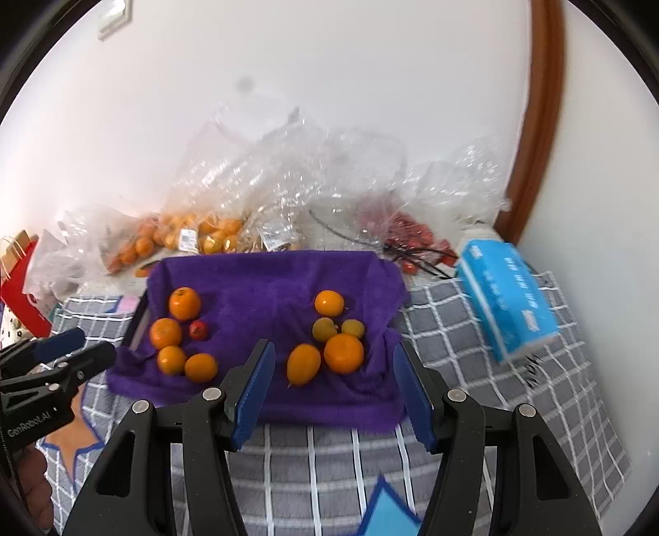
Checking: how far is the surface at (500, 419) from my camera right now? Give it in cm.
6.1
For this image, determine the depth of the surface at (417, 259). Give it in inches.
13.8
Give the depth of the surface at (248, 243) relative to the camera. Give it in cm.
35.4
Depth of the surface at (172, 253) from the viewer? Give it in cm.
39.8
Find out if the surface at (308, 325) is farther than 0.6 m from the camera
No
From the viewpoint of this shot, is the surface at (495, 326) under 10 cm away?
No
